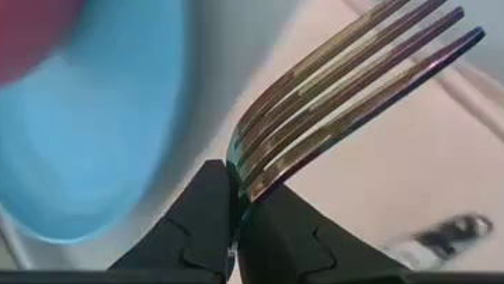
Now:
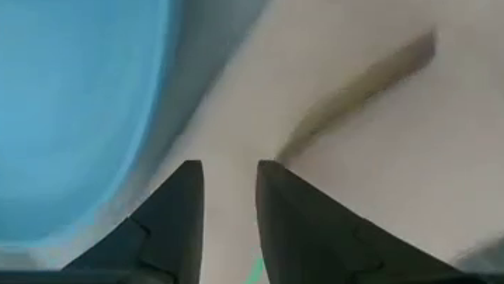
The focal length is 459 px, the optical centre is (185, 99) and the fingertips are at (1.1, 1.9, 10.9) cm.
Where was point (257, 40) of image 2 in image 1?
[240, 106]
